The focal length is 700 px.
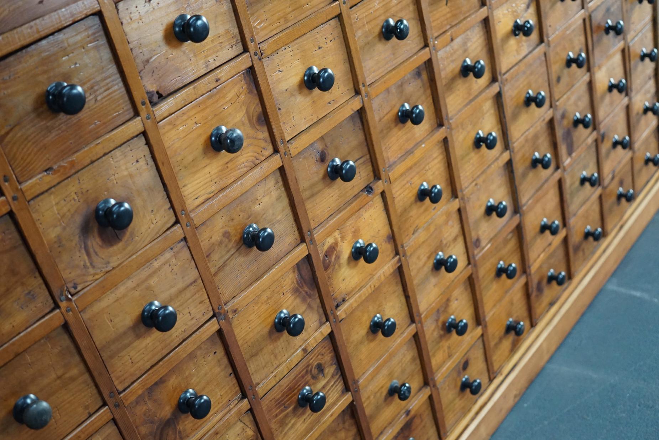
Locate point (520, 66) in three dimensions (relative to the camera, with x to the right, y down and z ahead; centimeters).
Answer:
(56, -45, 205)

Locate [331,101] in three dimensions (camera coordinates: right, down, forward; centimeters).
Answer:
(0, -26, 151)

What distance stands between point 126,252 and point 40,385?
0.25 metres

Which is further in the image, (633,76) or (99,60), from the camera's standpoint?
(633,76)

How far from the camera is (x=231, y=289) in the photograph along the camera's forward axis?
138 centimetres

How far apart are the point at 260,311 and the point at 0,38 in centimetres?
72

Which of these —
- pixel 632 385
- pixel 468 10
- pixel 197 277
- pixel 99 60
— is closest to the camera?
pixel 99 60

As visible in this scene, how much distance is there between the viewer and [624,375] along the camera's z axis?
2250 millimetres

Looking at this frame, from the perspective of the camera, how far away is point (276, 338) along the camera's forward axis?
4.89 feet

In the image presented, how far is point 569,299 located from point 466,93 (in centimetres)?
101

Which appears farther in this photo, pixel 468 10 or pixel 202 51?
pixel 468 10

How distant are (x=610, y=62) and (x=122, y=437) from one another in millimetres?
2122

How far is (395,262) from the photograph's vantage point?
1.74 metres

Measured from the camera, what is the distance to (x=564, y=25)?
2223 mm

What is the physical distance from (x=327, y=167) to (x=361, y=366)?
51 cm

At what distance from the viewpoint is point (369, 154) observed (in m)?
1.64

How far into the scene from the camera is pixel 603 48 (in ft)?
8.08

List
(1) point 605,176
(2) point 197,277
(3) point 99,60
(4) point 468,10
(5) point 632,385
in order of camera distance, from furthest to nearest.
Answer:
(1) point 605,176, (5) point 632,385, (4) point 468,10, (2) point 197,277, (3) point 99,60

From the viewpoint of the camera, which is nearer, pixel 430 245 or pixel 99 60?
pixel 99 60

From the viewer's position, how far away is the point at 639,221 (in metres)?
2.91

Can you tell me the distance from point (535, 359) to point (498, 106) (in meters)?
0.88

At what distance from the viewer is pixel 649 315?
2.48 meters

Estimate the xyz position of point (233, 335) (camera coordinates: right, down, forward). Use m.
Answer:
(-0.19, 0.23, 1.38)
